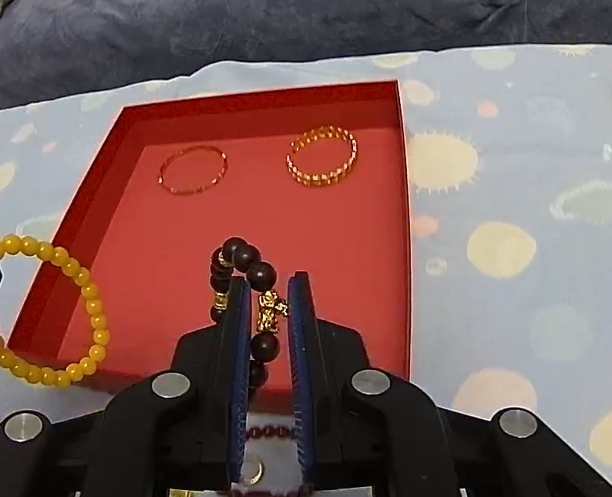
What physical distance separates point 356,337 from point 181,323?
0.232 m

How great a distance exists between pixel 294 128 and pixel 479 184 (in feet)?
0.523

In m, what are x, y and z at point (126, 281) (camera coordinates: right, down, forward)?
(-0.132, 0.027, 0.337)

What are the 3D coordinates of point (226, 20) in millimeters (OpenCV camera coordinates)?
(-144, -421, 808)

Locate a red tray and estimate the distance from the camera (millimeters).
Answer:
[391,212], 333 millimeters

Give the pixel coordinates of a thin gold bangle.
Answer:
(193,169)

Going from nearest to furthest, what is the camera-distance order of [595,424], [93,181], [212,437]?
[212,437], [595,424], [93,181]

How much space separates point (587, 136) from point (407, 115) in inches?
6.26

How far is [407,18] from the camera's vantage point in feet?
2.588

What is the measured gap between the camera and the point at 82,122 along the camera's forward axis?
47.9cm

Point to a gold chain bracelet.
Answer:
(322, 156)

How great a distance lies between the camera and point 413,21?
794mm

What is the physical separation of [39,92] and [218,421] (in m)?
1.100

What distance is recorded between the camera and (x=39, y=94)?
36.77 inches

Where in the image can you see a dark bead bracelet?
(260, 273)

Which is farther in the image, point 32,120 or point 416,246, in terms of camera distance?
point 32,120

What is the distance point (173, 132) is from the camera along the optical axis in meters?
0.409

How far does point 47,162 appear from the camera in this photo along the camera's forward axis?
0.448m

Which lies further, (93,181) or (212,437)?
(93,181)

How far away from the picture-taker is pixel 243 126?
1.300 feet

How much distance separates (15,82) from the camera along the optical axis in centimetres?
90.9

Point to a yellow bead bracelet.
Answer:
(83,312)
